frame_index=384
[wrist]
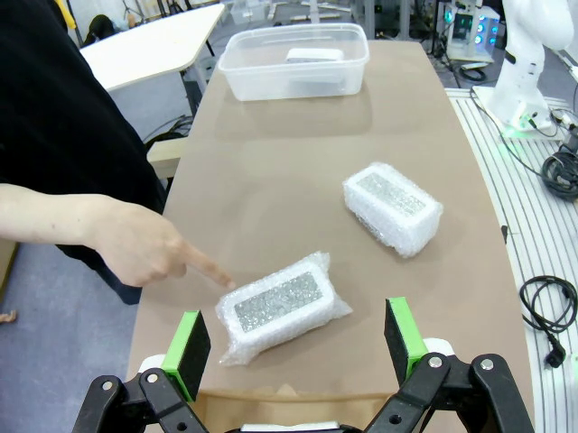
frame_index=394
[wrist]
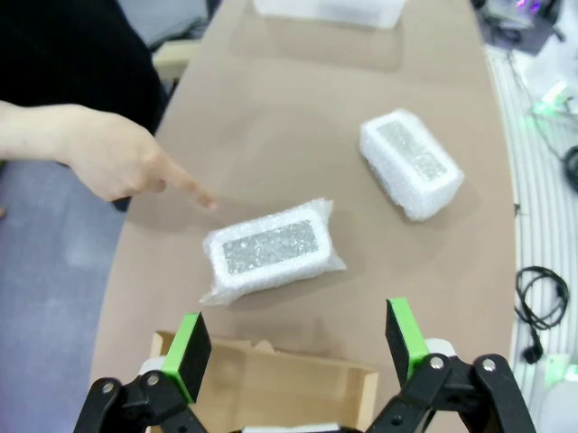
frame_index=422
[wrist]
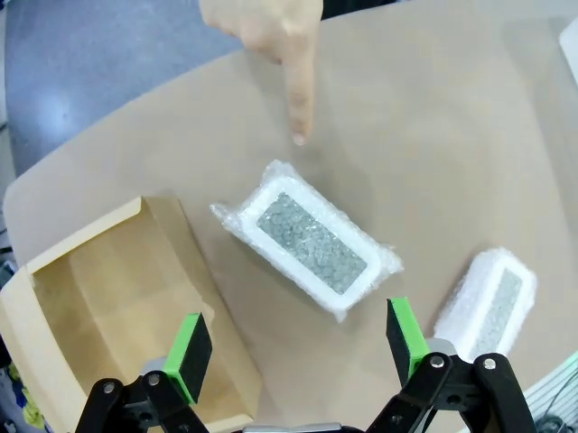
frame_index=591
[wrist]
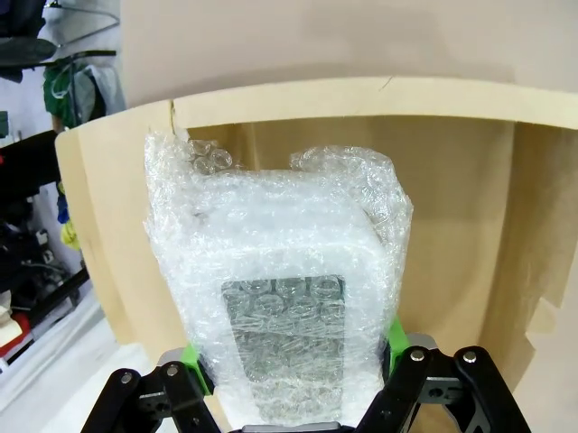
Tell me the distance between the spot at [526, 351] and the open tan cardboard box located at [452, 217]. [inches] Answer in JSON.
{"answer_in": 4.0}
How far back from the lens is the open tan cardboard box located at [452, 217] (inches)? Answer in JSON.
{"answer_in": 8.1}
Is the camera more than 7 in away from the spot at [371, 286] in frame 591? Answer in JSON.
{"answer": false}
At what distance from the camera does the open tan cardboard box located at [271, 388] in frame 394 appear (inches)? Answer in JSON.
{"answer_in": 14.9}
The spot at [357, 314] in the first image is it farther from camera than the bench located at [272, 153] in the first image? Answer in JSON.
{"answer": false}
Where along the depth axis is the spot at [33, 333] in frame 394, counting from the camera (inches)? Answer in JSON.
{"answer_in": 50.4}
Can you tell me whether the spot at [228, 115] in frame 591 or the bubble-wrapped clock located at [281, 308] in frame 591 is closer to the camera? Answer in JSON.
{"answer": "bubble-wrapped clock located at [281, 308] in frame 591"}
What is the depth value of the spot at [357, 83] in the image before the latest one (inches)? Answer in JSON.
{"answer_in": 13.9}
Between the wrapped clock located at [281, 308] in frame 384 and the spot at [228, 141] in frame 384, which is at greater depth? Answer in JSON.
{"answer": "spot at [228, 141] in frame 384"}
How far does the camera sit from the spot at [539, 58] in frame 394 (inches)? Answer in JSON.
{"answer_in": 24.1}
